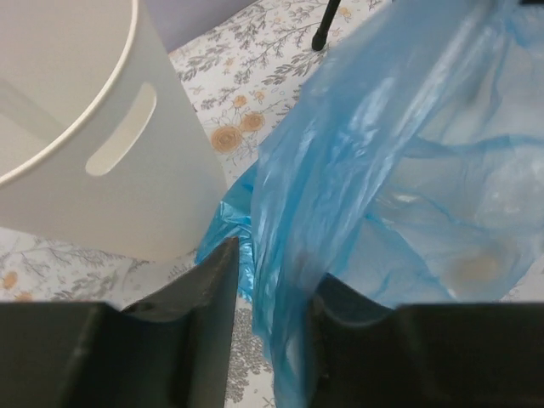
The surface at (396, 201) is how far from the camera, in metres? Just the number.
0.338
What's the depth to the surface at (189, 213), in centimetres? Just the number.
31.3
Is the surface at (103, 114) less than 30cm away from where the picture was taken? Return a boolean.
true
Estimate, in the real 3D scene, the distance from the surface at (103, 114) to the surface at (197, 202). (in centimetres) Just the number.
16.0
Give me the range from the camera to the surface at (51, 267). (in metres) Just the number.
0.407
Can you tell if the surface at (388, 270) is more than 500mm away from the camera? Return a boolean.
false
